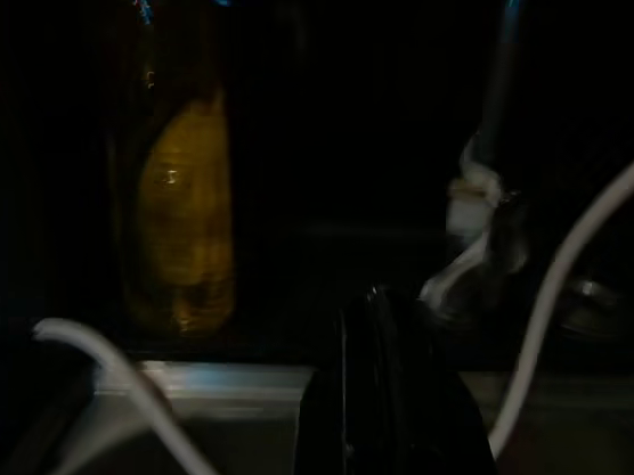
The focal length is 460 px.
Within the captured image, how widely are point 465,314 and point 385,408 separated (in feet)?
0.905

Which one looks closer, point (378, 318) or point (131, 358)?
point (378, 318)

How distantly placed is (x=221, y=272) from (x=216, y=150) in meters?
0.086

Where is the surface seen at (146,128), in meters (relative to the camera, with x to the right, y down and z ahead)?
(-0.109, -0.070, 0.298)

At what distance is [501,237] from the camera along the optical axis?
10.57 inches

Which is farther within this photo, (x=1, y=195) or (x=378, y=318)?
(x=1, y=195)

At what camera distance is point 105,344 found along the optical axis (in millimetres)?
302

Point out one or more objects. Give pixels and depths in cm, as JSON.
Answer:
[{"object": "dish-soap bottle", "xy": [181, 237], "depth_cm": 32.1}]

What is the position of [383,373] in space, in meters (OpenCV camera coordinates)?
(0.011, 0.022, 0.074)

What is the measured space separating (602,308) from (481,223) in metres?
0.131

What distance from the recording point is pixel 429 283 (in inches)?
11.66

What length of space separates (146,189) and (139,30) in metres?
0.100

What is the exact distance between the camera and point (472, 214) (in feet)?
0.970

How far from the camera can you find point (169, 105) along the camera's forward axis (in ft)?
0.945

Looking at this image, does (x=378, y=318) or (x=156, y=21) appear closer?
(x=378, y=318)

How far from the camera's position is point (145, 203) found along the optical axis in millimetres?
318

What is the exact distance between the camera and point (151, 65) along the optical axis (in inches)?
10.86

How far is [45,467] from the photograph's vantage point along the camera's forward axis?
25.4 centimetres
